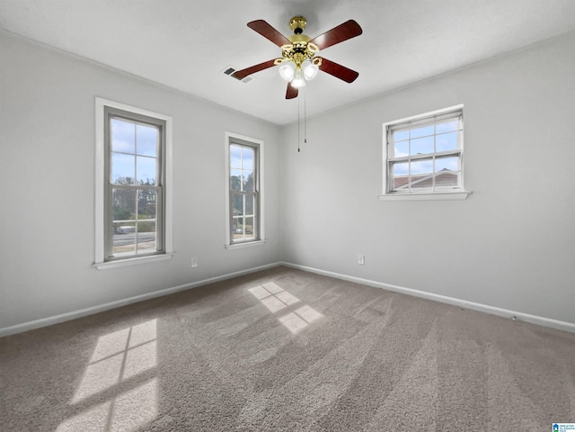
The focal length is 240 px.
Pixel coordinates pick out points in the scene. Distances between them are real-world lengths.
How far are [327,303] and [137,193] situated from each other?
2.71m

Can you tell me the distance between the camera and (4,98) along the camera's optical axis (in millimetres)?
2186

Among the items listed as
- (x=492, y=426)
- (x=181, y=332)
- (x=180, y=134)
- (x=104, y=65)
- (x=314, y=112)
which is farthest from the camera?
(x=314, y=112)

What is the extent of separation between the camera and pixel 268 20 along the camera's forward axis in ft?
6.82

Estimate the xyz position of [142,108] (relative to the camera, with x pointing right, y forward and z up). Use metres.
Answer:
(-1.78, 3.01, 1.32)

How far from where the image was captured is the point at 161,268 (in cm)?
320

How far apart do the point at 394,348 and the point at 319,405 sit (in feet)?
2.94

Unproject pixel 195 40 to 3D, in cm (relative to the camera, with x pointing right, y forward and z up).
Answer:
(-86, 230, 165)

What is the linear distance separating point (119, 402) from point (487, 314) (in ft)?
11.0

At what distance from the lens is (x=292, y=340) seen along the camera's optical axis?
2146 millimetres

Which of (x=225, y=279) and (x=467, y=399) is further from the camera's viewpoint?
(x=225, y=279)

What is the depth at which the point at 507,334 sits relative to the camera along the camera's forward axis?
2.21 m

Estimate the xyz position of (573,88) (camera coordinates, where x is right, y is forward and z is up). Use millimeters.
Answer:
(2582, 2209, 1147)

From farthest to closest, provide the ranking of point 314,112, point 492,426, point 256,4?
1. point 314,112
2. point 256,4
3. point 492,426

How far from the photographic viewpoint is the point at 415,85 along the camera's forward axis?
311 cm

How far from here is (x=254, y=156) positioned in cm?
447

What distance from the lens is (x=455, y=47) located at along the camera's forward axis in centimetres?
239

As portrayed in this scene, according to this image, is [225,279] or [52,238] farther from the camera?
[225,279]

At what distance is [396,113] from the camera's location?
10.8 feet

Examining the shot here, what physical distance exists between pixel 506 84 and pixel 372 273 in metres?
2.61

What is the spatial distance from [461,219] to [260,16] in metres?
2.89

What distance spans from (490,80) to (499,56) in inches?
9.0

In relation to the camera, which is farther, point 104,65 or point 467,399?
point 104,65
